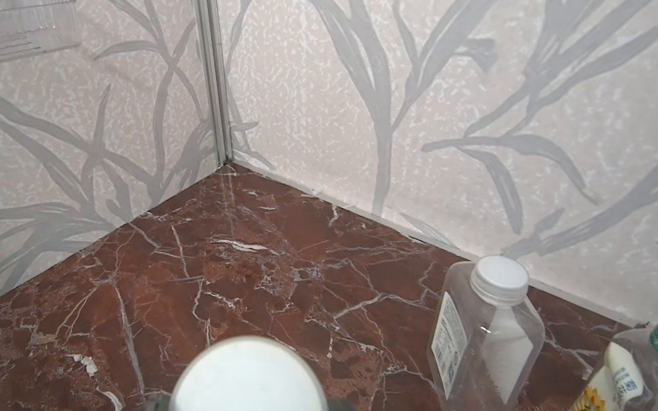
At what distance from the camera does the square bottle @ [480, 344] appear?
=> 14.3 in.
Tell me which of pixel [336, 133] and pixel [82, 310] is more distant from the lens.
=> Pixel [336, 133].
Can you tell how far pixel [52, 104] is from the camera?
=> 21.2 in.
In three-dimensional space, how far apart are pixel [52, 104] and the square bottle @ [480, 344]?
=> 26.0 in.
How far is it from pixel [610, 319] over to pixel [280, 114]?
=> 22.4 in.
